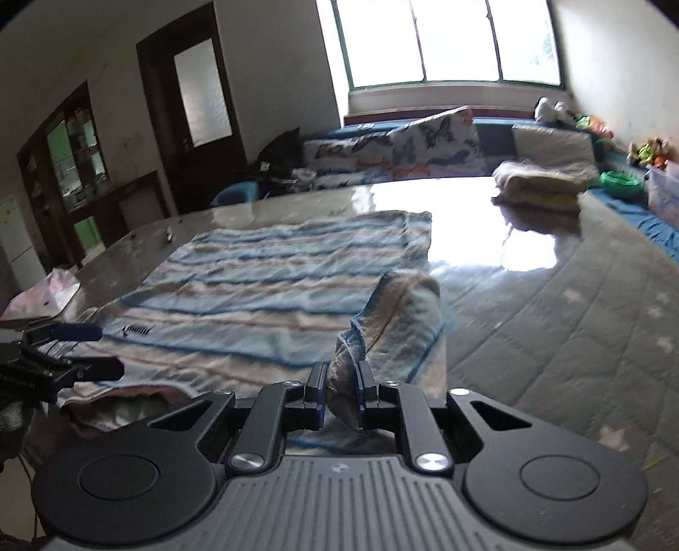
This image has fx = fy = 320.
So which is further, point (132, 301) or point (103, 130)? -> Given point (132, 301) and point (103, 130), the farther one from the lens is point (103, 130).
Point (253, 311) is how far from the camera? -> The depth of point (253, 311) is 0.31 metres.
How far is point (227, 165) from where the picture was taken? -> The estimated depth of point (227, 165) from the camera is 2.49 metres.
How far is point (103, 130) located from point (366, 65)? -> The segment joining point (103, 130) and point (366, 65) has a length of 2.73 metres.
